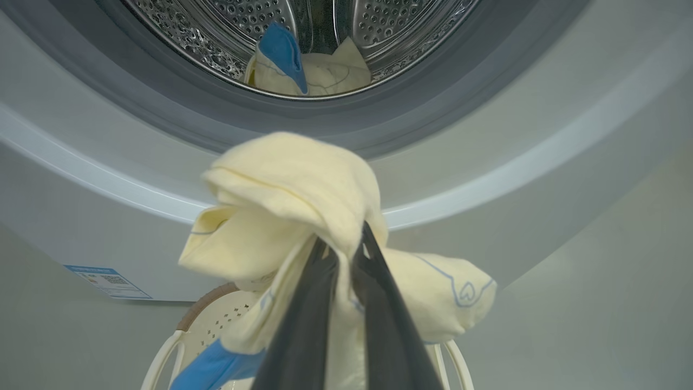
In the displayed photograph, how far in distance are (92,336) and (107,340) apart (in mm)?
27

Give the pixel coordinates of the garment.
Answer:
[286, 178]

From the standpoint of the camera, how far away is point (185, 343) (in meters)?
0.291

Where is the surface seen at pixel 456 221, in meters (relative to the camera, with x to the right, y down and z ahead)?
(0.103, 0.031, 0.256)

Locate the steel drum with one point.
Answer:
[390,27]

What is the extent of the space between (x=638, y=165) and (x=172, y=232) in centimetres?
40.7

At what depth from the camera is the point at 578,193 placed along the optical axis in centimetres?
22.9

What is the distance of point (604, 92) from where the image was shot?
0.170 metres

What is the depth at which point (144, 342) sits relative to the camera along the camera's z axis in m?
0.383

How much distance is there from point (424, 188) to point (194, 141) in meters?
0.196

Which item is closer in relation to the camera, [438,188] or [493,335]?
[438,188]

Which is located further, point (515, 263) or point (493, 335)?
point (493, 335)

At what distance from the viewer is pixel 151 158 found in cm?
20.8

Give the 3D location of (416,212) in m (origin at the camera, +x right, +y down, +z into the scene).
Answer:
(0.066, 0.022, 0.261)

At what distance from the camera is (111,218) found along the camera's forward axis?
23.3 centimetres

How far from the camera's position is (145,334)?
390mm

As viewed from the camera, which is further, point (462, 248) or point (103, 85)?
point (462, 248)

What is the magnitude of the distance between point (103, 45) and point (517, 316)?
2.100 ft

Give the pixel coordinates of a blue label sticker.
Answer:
(105, 280)

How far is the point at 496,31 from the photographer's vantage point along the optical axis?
167mm
